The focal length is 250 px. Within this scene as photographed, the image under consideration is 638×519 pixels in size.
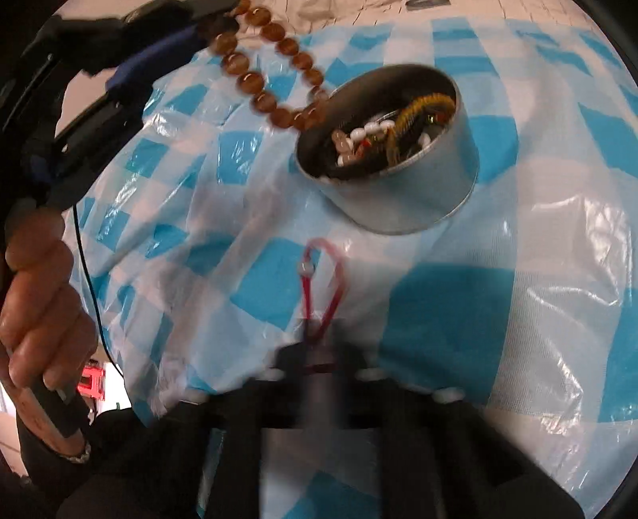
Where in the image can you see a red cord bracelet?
(323, 288)

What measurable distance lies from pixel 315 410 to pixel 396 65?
19.7 cm

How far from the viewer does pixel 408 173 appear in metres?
0.087

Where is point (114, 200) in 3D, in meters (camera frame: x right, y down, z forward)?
(-0.301, -0.098, 0.254)

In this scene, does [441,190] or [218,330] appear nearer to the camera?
[441,190]

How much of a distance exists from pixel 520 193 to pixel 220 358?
188 millimetres

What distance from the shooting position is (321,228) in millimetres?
158

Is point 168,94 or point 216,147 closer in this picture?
point 216,147

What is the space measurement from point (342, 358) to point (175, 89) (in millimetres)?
456

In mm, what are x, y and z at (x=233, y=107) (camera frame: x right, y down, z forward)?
(-130, -237, 293)

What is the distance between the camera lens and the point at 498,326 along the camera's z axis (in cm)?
7.5

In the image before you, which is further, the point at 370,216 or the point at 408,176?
the point at 370,216

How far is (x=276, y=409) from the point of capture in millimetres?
70

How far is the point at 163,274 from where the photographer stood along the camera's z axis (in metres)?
0.223

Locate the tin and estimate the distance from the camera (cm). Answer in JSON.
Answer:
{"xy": [399, 192], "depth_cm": 9.7}

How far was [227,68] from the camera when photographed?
68mm

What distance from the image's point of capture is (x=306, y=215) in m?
0.167

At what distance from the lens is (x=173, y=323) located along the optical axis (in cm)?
19.8

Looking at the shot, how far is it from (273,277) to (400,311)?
0.089 meters
